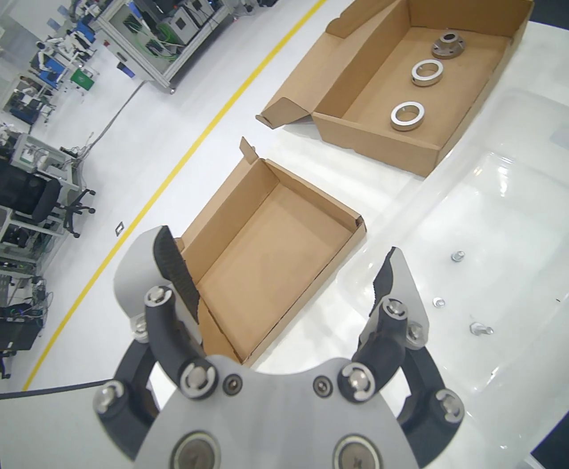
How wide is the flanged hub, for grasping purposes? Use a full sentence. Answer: The estimated width of the flanged hub is 2.0 inches.
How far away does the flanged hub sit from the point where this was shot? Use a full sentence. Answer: Relative to the camera, the flanged hub sits at a depth of 13.1 inches.
